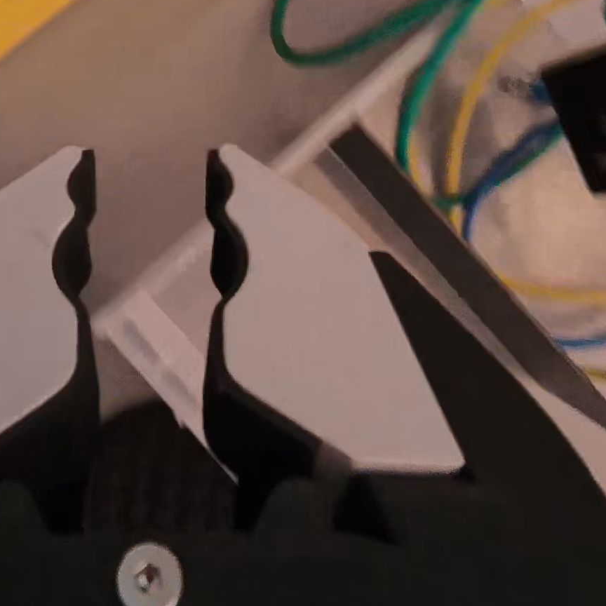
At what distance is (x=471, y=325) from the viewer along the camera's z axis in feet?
1.164

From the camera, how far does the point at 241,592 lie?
56 millimetres

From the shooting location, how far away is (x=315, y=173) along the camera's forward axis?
319mm

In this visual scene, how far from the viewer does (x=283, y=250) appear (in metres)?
0.098

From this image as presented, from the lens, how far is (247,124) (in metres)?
0.305

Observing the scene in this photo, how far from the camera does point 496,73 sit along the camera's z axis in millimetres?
325

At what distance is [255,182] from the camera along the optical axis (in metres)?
0.112

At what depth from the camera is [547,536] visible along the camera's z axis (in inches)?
2.80
